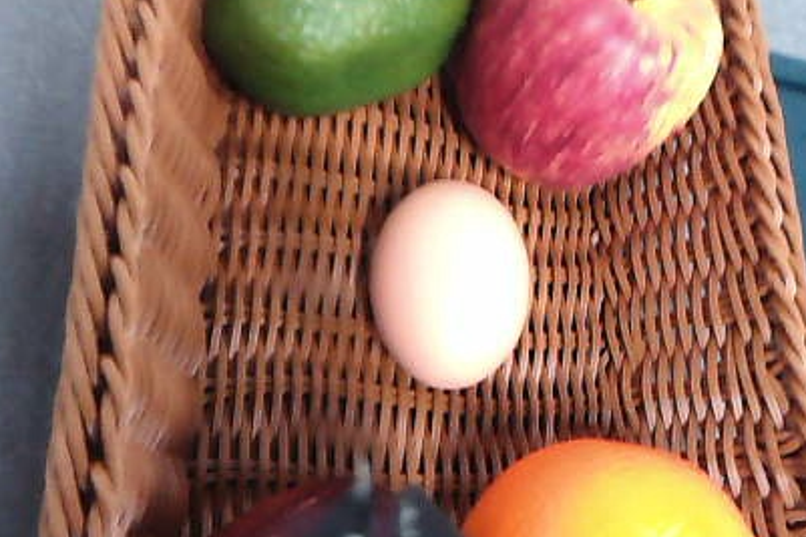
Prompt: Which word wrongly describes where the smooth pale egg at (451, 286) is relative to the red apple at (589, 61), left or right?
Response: right

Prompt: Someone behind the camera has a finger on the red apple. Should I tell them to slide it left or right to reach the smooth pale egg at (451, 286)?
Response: left

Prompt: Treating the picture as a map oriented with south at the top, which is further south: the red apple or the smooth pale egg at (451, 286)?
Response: the red apple

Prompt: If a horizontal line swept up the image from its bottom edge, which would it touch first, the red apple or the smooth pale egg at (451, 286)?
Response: the smooth pale egg

